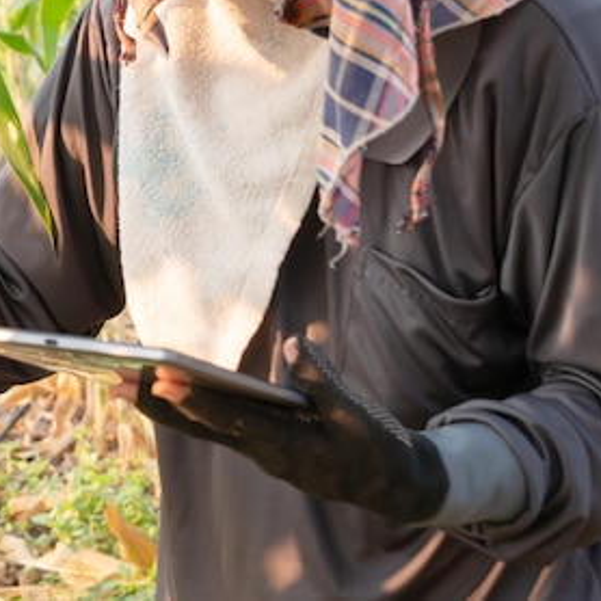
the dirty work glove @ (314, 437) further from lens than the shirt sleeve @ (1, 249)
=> No
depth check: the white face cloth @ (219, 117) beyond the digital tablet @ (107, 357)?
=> Yes
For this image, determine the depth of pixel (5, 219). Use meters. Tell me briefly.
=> The distance from the camera to pixel (5, 219) is 1.78 m.
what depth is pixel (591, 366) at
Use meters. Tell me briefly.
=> Pixel (591, 366) appears at a camera distance of 1.44 m.
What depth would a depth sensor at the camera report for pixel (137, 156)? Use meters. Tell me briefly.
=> Pixel (137, 156) appears at a camera distance of 1.65 m.
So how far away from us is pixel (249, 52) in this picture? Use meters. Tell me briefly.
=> Relative to the camera, pixel (249, 52) sits at a depth of 1.57 m.
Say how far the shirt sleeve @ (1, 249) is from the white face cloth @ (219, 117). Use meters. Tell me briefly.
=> As the crow flies, the shirt sleeve @ (1, 249) to the white face cloth @ (219, 117) is 0.24 m.
